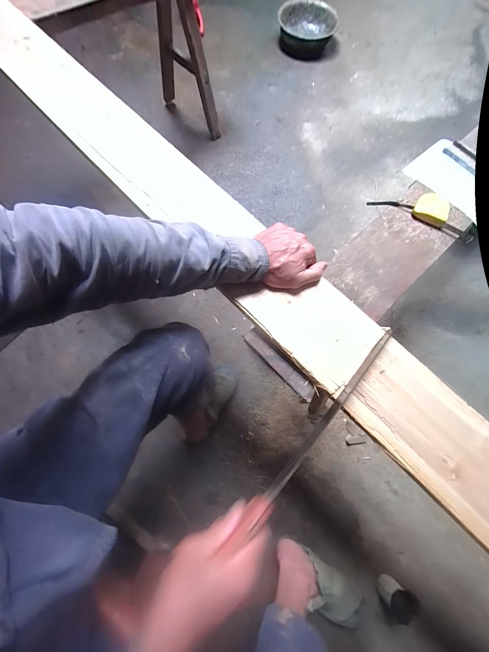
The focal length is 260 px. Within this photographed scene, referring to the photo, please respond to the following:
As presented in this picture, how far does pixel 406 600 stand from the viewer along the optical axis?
2.030 ft

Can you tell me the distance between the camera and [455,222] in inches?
20.09

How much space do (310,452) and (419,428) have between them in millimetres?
492

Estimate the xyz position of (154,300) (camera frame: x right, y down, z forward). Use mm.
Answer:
(-317, -88, 926)

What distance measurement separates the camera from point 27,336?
2.742 feet

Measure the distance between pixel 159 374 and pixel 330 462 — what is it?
659 mm

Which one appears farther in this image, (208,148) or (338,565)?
(208,148)

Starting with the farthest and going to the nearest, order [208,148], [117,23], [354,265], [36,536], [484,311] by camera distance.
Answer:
1. [117,23]
2. [208,148]
3. [484,311]
4. [354,265]
5. [36,536]

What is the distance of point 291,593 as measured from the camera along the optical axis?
1.919 ft

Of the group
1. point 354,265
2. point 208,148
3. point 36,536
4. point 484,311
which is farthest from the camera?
point 208,148

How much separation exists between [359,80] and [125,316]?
1.741 m

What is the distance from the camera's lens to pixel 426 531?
0.730 meters

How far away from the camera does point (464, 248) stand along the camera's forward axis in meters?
1.068

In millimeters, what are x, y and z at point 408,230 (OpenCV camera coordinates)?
(310, -180, 498)

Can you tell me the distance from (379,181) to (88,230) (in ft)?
4.321

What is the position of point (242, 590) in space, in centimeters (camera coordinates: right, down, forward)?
(-0.2, 24.1, 24.0)

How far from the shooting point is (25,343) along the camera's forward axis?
0.840 metres

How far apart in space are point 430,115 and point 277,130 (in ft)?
2.746

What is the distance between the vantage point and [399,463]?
1.183ft

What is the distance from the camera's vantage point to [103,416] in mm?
360

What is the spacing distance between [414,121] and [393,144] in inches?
10.44

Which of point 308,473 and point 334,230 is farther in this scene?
point 334,230

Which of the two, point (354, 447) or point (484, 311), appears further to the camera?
point (484, 311)
